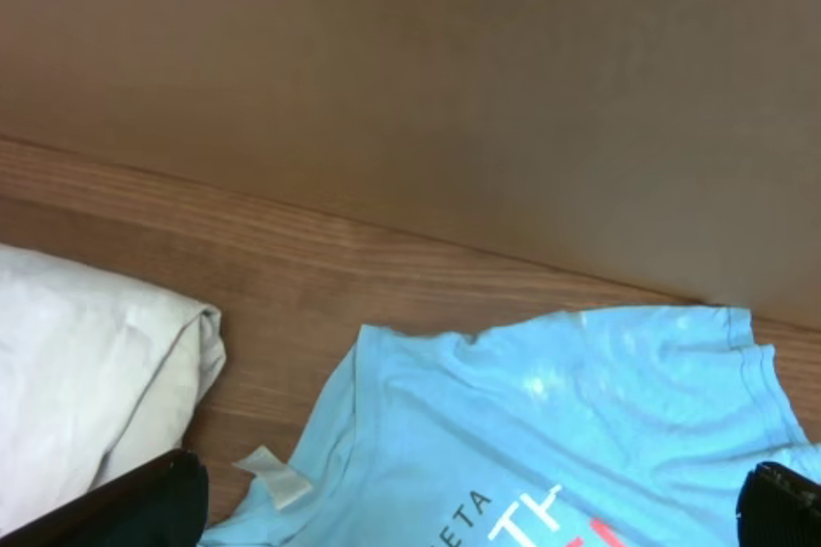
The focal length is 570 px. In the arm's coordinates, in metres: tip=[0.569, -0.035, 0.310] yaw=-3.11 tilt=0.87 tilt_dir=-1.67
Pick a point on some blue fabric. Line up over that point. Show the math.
Blue fabric: pixel (528, 454)
Going straight down, the gripper lands at: (402, 510)
Offset right in the picture: about 0.087 m
Offset up in the picture: about 0.039 m
Picture right, in the arm's axes = (cos(yaw), sin(yaw)) = (cos(-3.11), sin(-3.11)) = (-1.000, -0.032)
Picture up, in the arm's axes = (-sin(yaw), cos(yaw)) = (0.032, -1.000)
Move = offset right * picture right + offset up * picture up = 0.087 * (-1.000, -0.032) + 0.039 * (0.032, -1.000) = (-0.086, -0.042) m
Target = tip + move = (0.569, -0.035) + (-0.086, -0.042) = (0.483, -0.077) m
Length of the move = sqrt((-0.086)^2 + (-0.042)^2) = 0.096 m
Lined up before moving (within 0.02 m)? 0.096 >= 0.02, so no
